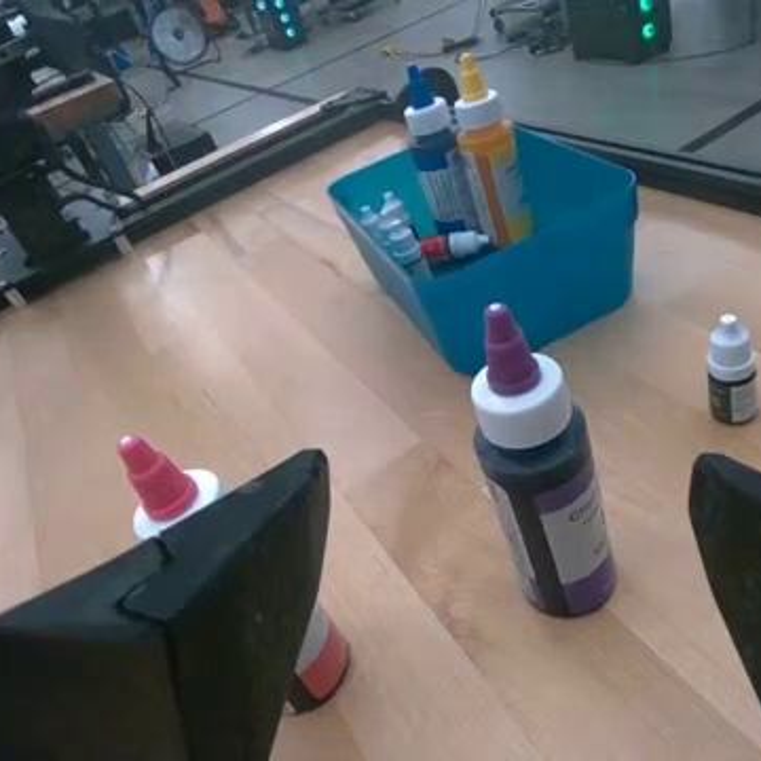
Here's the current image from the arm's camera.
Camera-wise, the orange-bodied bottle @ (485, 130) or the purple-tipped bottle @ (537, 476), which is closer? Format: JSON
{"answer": "purple-tipped bottle"}

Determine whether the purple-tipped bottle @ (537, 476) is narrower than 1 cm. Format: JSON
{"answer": false}

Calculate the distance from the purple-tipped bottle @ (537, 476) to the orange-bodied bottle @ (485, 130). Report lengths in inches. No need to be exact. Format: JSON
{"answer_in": 11}

